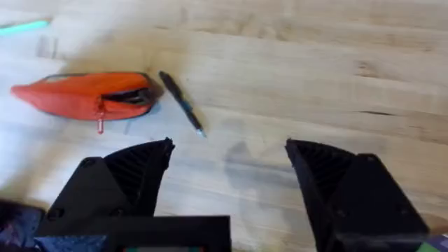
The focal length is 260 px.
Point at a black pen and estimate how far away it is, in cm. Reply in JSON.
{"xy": [171, 86], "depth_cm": 46.5}
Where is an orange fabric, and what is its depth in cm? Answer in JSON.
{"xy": [64, 96], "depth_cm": 40.4}
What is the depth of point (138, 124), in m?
0.477
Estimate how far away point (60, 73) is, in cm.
50.7
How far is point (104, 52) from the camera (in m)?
0.498
